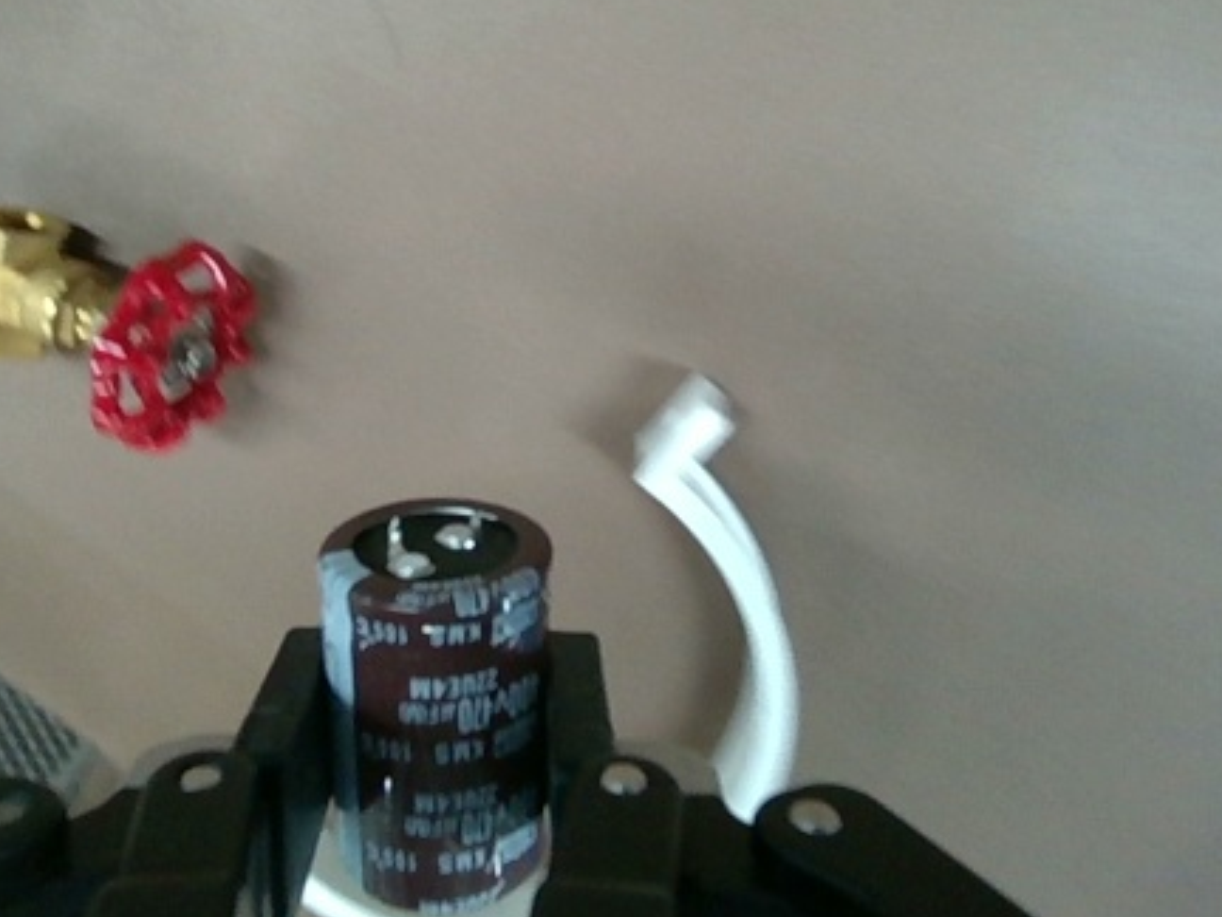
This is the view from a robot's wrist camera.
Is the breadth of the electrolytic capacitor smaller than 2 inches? yes
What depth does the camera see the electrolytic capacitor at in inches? ~5.2 inches
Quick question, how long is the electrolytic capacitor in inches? ~2.1 inches
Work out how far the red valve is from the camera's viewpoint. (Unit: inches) ~9.8 inches
